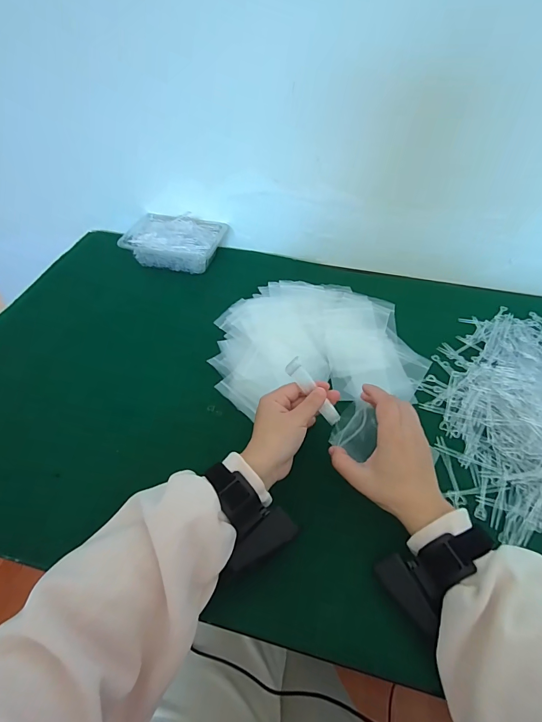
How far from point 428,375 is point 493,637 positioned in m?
0.32

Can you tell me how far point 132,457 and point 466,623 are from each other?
26.45 inches

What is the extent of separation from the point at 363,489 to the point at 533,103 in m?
0.80

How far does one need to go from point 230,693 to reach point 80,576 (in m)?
0.27

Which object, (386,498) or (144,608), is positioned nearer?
(144,608)

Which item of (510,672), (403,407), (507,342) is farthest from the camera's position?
(507,342)

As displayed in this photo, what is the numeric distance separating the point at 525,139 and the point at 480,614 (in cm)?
82.7

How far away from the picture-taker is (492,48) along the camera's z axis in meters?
0.71

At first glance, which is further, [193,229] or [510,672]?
[193,229]

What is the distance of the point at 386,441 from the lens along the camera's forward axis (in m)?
0.37

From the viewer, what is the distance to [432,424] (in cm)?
48.6

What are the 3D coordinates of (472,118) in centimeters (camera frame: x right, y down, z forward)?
(40.0, -48.2, 77.2)

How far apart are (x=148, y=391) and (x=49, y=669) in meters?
0.59

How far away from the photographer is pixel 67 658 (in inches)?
9.79

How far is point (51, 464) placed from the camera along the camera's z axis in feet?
2.15

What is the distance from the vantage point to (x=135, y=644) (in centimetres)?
29.9

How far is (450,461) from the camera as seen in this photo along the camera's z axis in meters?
0.45

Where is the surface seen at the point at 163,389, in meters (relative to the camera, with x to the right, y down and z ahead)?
(-0.245, 0.067, 0.821)

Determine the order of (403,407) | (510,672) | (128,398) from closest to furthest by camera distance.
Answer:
(510,672), (403,407), (128,398)

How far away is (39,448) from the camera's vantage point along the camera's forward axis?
0.64 m

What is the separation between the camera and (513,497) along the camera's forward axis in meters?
0.42

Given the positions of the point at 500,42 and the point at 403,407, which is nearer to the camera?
the point at 403,407

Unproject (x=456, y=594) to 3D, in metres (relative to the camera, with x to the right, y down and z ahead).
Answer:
(0.154, 0.195, 0.304)
